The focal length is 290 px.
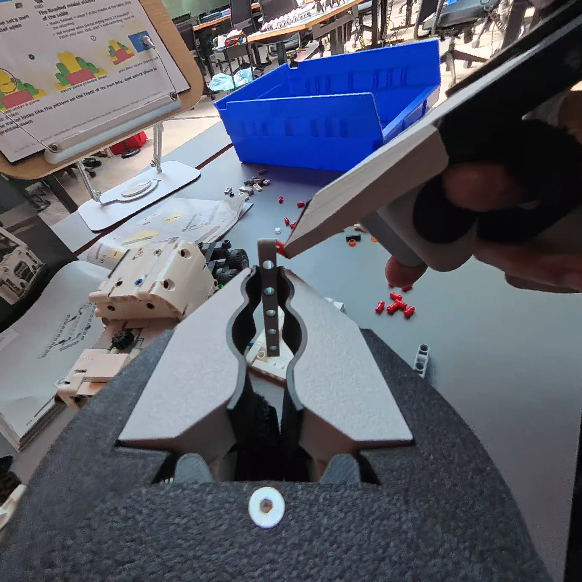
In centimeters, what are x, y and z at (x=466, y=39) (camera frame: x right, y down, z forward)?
(162.6, -235.1, 299.3)

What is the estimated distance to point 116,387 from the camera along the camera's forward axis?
71 millimetres

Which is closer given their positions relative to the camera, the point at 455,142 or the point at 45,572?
the point at 45,572

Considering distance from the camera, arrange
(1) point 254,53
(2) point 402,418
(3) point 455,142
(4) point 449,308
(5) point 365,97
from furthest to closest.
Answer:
1. (1) point 254,53
2. (5) point 365,97
3. (4) point 449,308
4. (3) point 455,142
5. (2) point 402,418

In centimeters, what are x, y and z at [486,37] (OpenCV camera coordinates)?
(191.2, -250.0, 317.1)

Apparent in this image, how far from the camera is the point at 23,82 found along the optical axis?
0.37 metres

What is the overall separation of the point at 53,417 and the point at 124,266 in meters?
0.16

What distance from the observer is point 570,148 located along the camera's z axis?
10.4 centimetres

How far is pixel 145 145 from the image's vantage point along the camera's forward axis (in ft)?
11.86

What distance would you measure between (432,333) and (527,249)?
11.4 cm

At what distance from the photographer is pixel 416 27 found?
258.3cm

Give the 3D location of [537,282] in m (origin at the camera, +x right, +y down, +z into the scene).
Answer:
(0.111, -0.003, 0.142)

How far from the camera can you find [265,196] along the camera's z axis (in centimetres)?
45.0

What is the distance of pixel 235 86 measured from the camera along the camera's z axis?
106.88 inches

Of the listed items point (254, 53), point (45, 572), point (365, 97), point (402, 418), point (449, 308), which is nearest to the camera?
point (45, 572)

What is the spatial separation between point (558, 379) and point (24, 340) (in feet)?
1.61

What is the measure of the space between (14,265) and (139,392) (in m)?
0.41

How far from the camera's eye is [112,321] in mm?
205

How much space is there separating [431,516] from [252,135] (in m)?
0.54

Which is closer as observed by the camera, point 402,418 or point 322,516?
point 322,516

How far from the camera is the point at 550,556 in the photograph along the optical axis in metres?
0.14

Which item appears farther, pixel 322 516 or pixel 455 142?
pixel 455 142

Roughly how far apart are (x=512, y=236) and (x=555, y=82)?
0.05 metres
